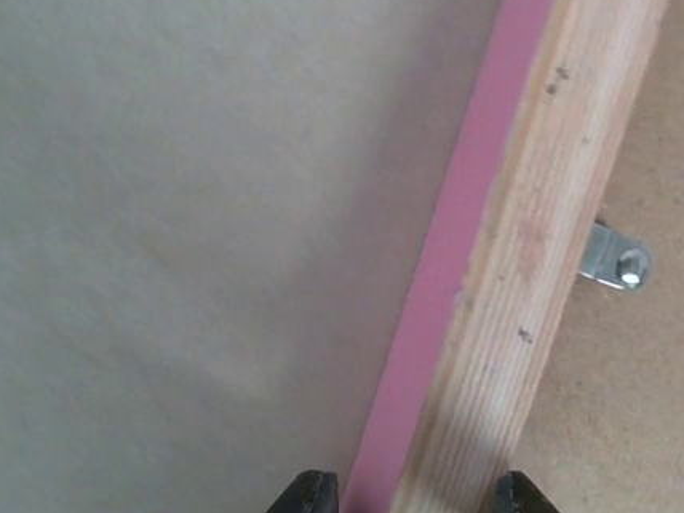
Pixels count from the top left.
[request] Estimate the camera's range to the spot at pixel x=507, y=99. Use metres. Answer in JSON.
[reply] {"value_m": 0.080}
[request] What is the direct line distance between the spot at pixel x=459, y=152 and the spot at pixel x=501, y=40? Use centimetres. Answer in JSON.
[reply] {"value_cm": 1.7}
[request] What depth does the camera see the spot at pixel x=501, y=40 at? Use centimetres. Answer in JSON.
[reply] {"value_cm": 8.8}
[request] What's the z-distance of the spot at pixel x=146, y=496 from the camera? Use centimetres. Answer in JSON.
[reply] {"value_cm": 9.5}
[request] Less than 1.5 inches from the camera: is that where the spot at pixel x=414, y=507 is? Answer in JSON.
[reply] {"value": false}
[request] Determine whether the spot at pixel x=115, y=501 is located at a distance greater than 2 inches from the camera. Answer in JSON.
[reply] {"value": true}
